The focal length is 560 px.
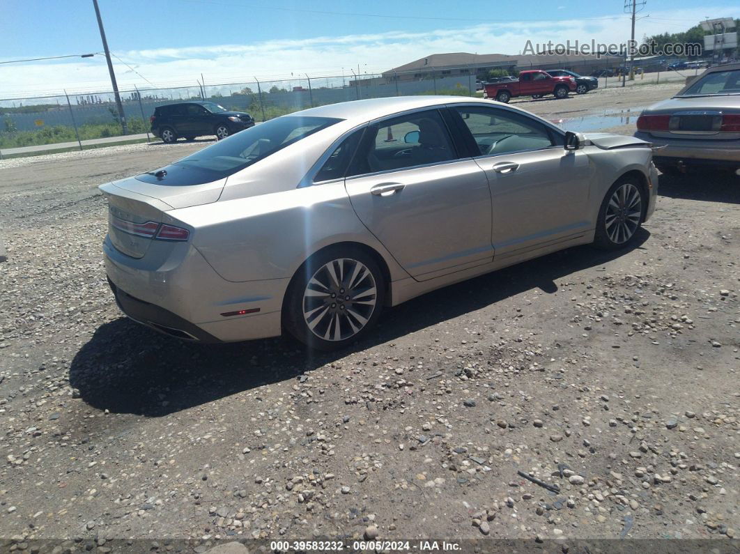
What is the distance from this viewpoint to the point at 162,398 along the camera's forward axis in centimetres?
348

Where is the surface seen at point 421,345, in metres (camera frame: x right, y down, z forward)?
(0.36, 0.48, 3.93)

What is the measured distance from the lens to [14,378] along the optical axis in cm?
381

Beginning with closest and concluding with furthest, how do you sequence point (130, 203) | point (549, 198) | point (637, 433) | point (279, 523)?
point (279, 523)
point (637, 433)
point (130, 203)
point (549, 198)

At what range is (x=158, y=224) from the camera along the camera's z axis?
133 inches

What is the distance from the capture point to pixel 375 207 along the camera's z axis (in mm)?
3822

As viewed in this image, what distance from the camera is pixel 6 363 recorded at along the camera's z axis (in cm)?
400

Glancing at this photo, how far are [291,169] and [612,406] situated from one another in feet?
7.86

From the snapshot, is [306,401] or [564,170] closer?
[306,401]

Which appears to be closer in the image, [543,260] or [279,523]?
[279,523]

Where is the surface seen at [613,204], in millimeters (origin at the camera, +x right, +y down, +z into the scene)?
(2272, -676, 5246)

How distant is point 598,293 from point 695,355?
1.05 m

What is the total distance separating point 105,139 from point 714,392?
33.2 metres

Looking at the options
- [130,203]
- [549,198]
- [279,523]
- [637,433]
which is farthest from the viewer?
[549,198]

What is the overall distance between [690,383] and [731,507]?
40.6 inches

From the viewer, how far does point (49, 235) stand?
24.8 feet

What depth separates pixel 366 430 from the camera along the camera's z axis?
3.03m

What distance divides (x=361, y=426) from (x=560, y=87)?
37034 mm

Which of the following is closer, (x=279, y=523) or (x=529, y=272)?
(x=279, y=523)

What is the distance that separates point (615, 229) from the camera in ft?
17.4

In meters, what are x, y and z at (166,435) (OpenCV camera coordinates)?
(-1.12, 0.87, 3.10)

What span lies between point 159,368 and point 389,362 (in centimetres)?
157

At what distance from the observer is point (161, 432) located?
3.13m
